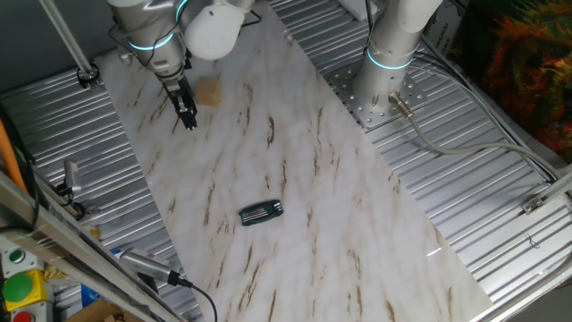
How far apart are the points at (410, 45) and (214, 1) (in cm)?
53.7
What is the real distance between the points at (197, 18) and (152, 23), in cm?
12.4
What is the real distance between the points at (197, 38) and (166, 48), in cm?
16.4
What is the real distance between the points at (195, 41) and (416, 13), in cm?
50.5
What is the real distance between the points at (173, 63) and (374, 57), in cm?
51.7
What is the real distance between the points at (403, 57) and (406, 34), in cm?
8.4
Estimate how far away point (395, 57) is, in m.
1.054
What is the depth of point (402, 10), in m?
0.911
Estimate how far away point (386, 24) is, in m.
0.989
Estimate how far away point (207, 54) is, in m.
0.774
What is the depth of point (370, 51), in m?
1.092
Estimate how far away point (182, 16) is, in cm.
75.5
